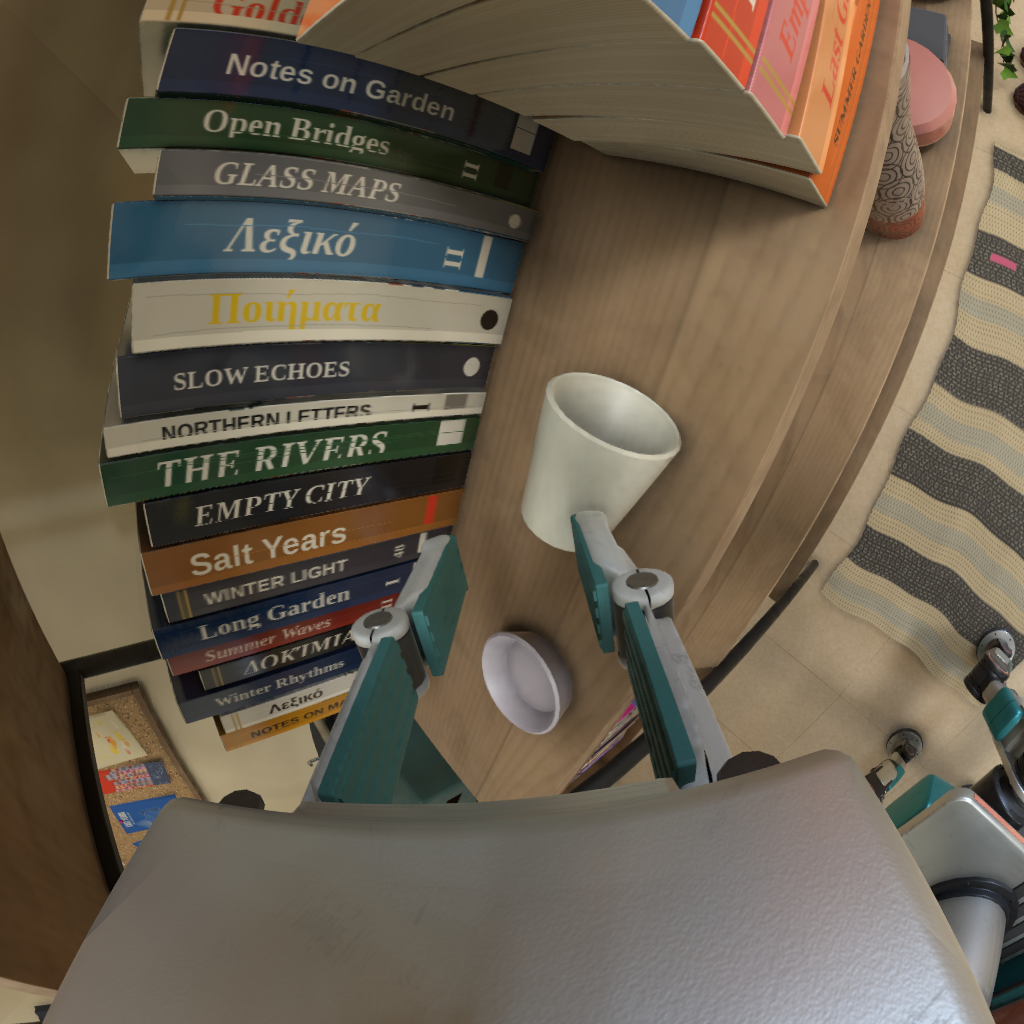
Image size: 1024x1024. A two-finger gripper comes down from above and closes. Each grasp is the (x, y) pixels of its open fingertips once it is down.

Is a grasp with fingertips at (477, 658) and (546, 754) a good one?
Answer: No

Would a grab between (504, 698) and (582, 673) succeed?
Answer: Yes

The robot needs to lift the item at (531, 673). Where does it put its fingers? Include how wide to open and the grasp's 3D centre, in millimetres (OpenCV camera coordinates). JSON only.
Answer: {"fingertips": [[504, 615], [570, 733]], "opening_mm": 90, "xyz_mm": [16, 105, 299]}

